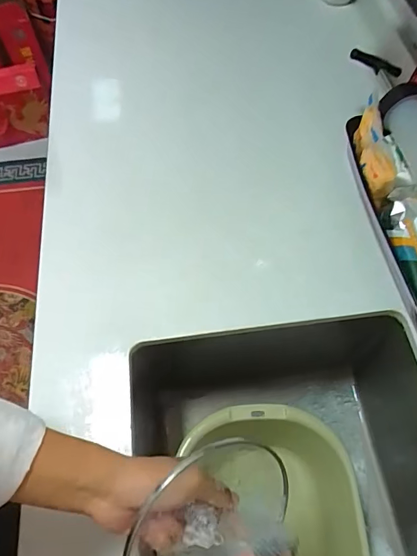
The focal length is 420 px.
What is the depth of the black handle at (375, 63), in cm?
63.4
